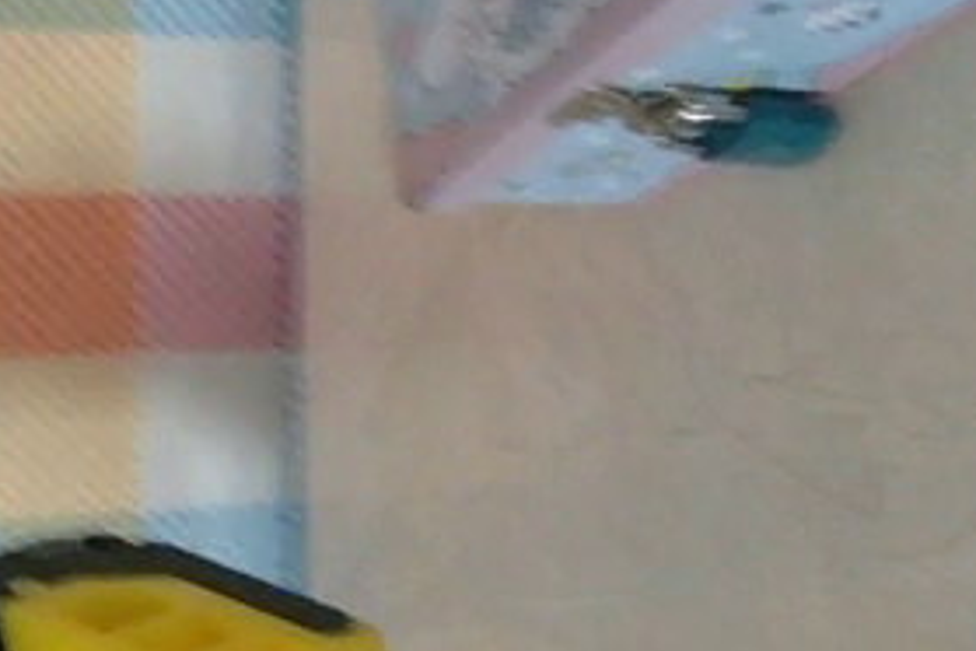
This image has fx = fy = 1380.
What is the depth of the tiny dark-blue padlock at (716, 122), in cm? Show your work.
Real span ≈ 6.8 cm
Edge pixels: (558, 112), (837, 130)
Span in the image = √((837 - 558)² + (130 - 112)²) = 280 px
Depth = focal length · real span / span in the image = 1380 · 6.8 / 280 = 33.5 cm
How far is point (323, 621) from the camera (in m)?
0.146
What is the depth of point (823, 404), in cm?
33.8
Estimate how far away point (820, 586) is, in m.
0.341
